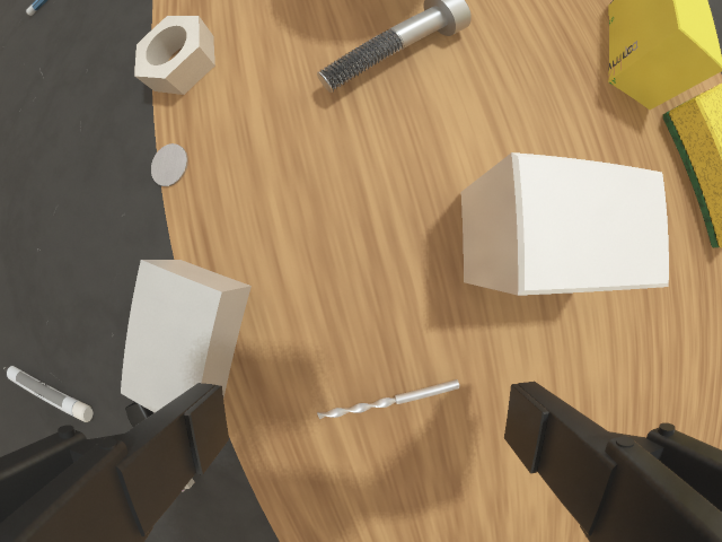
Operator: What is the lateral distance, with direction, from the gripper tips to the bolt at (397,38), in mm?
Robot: I need to move sideways to line up with the bolt at (397,38), and the move is 14 millimetres right.
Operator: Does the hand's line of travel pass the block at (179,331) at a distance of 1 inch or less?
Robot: no
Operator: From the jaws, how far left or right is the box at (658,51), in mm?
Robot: The lateral move that lines the hand up with the box at (658,51) is 140 millimetres right.
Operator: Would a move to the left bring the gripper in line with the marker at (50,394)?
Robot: yes
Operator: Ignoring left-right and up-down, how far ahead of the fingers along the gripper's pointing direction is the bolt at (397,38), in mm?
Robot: For the fingertips to be even with the bolt at (397,38), the arm must advance 29 millimetres.
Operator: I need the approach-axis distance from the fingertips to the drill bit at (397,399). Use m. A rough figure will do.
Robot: Along where the gripper points, the separation between its tips and the drill bit at (397,399) is 0.04 metres.
